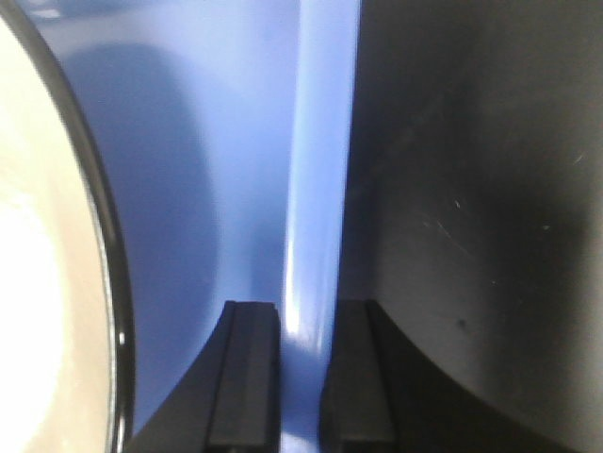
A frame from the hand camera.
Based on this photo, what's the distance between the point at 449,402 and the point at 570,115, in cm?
~10.3cm.
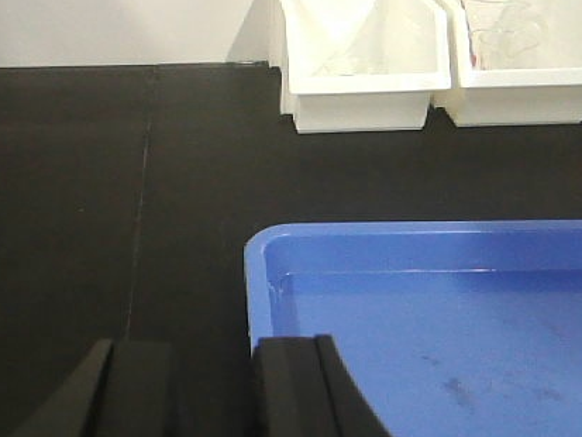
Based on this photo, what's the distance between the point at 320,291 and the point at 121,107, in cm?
~35.7cm.
